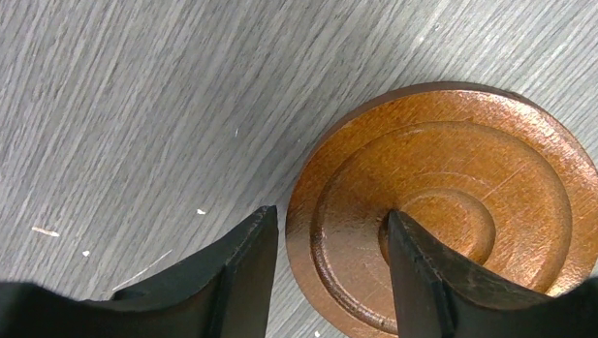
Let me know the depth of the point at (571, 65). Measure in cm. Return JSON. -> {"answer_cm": 12.3}
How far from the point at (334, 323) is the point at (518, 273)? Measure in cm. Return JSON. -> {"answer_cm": 7.2}
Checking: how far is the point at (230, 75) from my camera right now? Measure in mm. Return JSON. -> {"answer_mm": 141}
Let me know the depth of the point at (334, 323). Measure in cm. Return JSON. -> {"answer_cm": 16.6}
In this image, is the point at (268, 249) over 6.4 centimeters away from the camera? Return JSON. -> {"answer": true}
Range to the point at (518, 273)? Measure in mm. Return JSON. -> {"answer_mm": 146}
